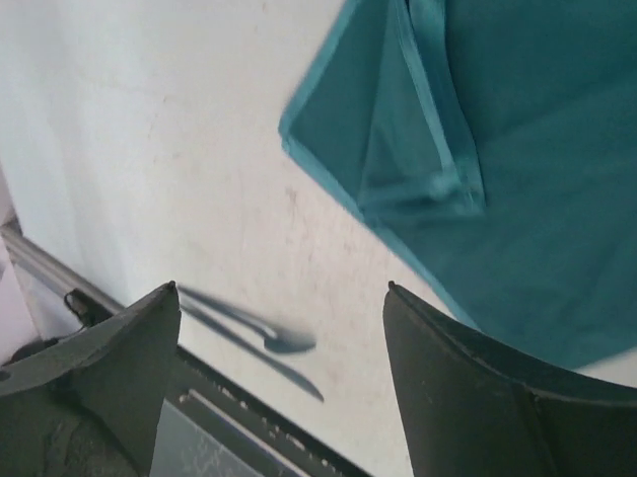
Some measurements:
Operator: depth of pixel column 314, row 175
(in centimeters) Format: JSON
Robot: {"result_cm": 30.1}
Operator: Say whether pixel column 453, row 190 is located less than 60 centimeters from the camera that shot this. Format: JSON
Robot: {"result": true}
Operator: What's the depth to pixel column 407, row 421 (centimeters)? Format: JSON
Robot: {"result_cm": 12.3}
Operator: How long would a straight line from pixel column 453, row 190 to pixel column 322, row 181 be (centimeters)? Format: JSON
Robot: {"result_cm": 8.8}
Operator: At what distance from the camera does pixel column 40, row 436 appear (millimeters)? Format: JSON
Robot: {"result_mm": 60}
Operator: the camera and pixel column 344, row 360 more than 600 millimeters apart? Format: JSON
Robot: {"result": false}
